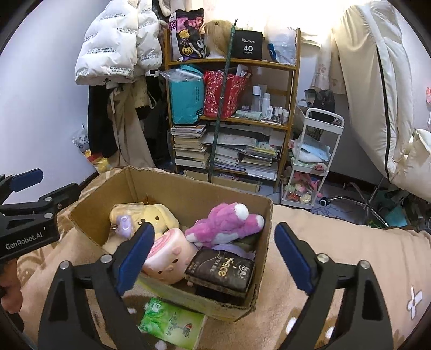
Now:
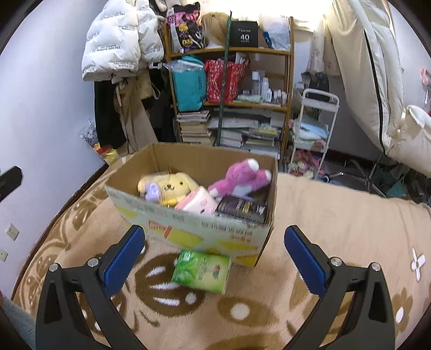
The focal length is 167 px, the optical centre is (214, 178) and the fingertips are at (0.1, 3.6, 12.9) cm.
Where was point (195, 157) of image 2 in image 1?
[176, 188]
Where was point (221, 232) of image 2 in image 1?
[190, 300]
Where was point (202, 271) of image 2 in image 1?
[172, 326]
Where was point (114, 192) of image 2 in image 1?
[77, 228]
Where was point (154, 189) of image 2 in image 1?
[125, 223]
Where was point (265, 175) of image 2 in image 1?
[256, 221]
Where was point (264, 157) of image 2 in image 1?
[257, 198]
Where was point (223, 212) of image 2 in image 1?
[193, 275]
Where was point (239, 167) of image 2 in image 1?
[223, 211]
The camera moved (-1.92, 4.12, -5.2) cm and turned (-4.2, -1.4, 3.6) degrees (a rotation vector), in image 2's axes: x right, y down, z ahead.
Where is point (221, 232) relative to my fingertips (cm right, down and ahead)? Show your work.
In image 1: (190, 300)
Lens distortion: too large to triangulate
Depth by eye ≈ 17.7 cm
Right of the camera ≈ 0.7 cm
Down from the camera ≈ 5.9 cm
From the fingertips = (right, down, depth) − fingertips = (0.7, 5.9, 17.7) − (0.1, 3.6, 12.9) = (0.6, 2.3, 4.8) cm
Between the fingers? no
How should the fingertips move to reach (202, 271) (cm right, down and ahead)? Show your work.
In image 1: (172, 326)
Lens distortion: too large to triangulate
Depth by eye ≈ 19.6 cm
Right of the camera ≈ -1.6 cm
Down from the camera ≈ 12.3 cm
From the fingertips = (right, down, depth) − fingertips = (-1.6, 12.3, 19.6) − (0.1, 3.6, 12.9) = (-1.7, 8.7, 6.7) cm
Between the fingers? no
